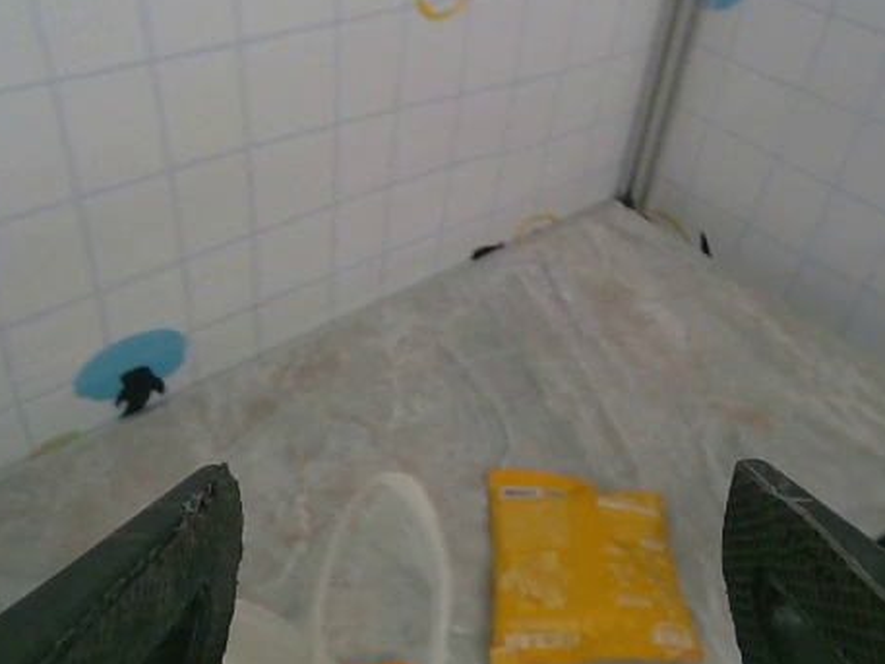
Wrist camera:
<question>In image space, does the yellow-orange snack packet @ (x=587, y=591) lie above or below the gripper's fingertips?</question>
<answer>In the picture, the yellow-orange snack packet @ (x=587, y=591) is below the gripper's fingertips.</answer>
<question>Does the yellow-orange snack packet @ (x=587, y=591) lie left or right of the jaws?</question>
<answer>Right, no doubt.</answer>
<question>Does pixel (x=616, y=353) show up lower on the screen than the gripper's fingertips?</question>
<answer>No.</answer>
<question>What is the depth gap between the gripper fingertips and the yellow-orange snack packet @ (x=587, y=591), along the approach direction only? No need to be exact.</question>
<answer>Approx. 26 centimeters.</answer>
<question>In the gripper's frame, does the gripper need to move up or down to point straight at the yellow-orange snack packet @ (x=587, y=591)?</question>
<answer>The gripper should go down.</answer>
